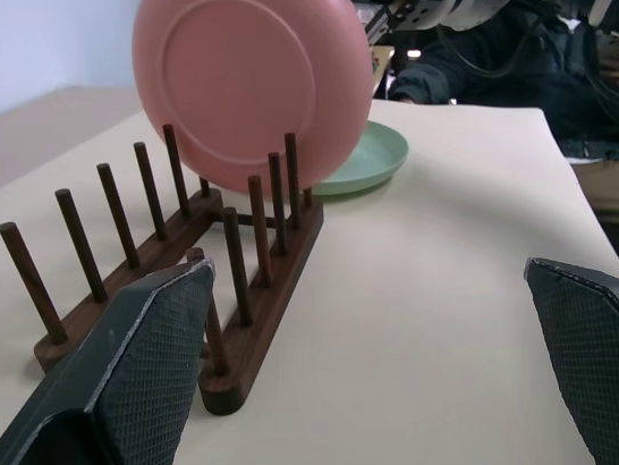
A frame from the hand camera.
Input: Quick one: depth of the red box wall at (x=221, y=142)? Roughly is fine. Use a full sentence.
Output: I can't find the red box wall in this picture.
Input: Depth estimate for the person at (x=556, y=74), please. Roughly is fine. Use a full sentence.
Output: The estimated depth of the person at (x=556, y=74) from the camera is 96 cm.
